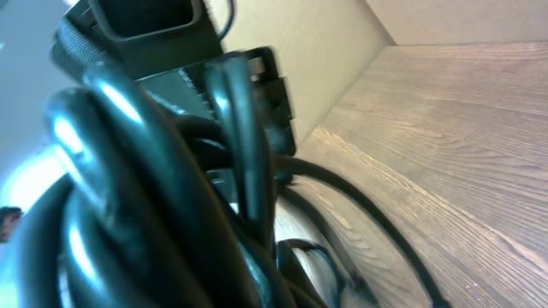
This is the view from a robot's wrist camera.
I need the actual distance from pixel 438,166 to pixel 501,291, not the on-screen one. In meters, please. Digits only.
0.246

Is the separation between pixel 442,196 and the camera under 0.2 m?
No.

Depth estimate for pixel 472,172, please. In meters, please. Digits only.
0.504

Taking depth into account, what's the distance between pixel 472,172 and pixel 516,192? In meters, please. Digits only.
0.079

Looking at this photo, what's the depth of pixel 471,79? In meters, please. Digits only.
0.632

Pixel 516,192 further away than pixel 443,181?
No.

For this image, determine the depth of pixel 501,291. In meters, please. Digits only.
0.378

